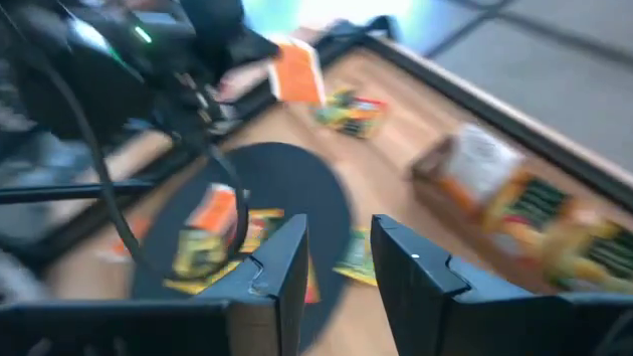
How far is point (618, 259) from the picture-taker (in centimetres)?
26.9

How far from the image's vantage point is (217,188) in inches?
21.77

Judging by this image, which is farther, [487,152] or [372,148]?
[372,148]

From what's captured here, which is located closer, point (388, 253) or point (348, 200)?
point (388, 253)

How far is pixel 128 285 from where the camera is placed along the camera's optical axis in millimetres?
511

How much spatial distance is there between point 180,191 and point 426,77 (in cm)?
46.1

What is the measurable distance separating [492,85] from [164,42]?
155.2 centimetres

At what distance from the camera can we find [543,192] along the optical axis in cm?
32.3

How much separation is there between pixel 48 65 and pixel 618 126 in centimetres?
162.7

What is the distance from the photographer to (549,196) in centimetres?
32.0

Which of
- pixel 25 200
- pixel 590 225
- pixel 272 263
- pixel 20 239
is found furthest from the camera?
pixel 20 239

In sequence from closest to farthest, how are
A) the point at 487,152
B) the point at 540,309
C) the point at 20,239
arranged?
the point at 540,309
the point at 487,152
the point at 20,239

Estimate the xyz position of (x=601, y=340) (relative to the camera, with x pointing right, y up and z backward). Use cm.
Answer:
(3.1, -1.8, -3.6)

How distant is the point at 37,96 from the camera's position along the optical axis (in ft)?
0.61

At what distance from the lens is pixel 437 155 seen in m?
0.39

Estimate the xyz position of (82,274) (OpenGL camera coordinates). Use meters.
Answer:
(-0.405, -0.167, -0.560)

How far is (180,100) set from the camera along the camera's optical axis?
0.876 feet

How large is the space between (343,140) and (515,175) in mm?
254

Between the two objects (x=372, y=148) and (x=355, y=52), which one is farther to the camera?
(x=355, y=52)

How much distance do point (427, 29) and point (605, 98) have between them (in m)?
0.91

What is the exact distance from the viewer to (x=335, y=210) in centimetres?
45.6

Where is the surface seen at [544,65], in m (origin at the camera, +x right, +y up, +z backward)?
(1.010, 0.497, -1.438)

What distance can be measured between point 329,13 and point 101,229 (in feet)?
2.10
